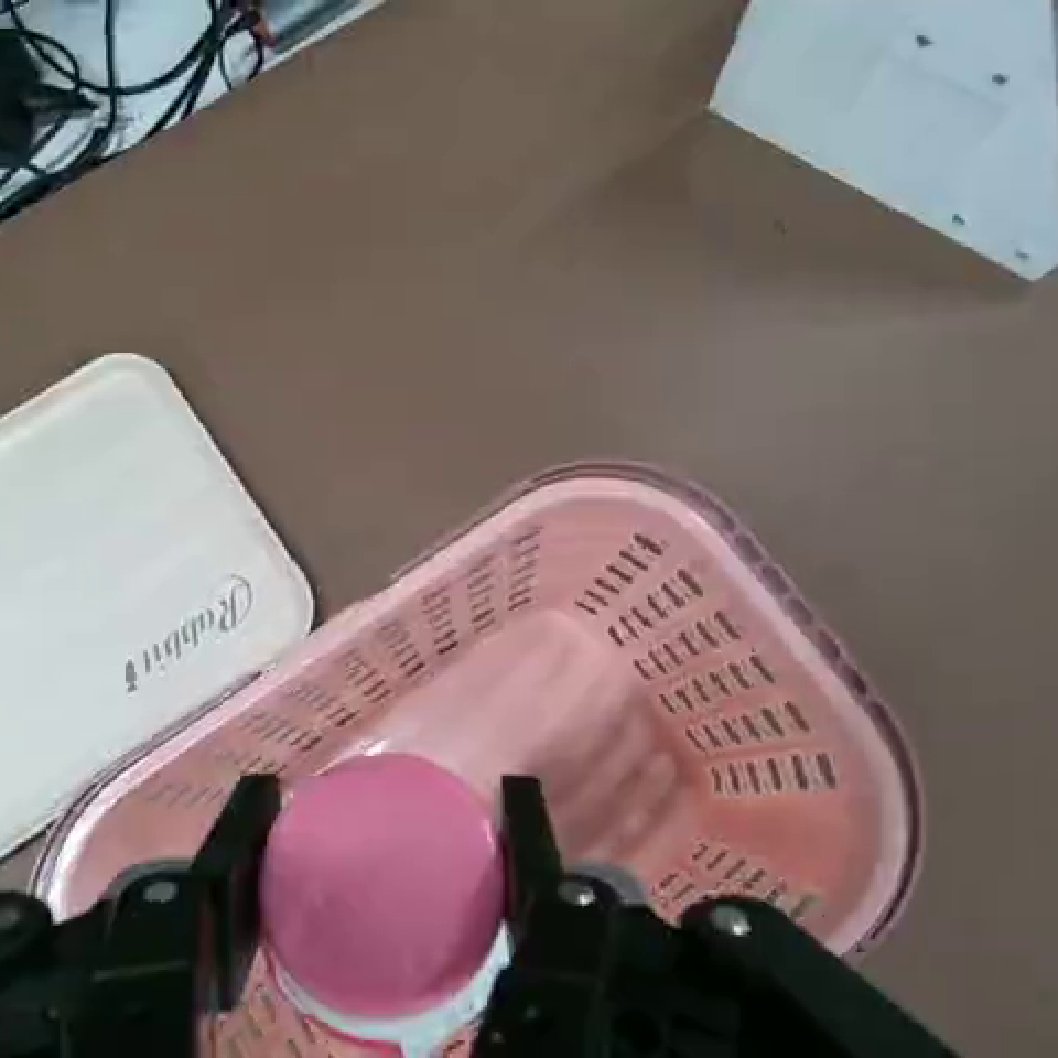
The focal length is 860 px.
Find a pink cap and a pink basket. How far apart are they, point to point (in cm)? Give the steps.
Pink cap: at (382, 865), depth ~ 13.1 cm
Pink basket: at (602, 640), depth ~ 46.9 cm
Offset in the image plane ~ 9.9 cm
Depth offset = 46.9 - 13.1 = 33.8 cm
Straight-line distance = sqrt(offset in the image plane**2 + depth offset**2) = sqrt(9.9**2 + 33.8**2) = 35.2 cm
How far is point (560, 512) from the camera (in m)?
0.334
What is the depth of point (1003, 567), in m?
0.489
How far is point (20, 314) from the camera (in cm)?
54.0
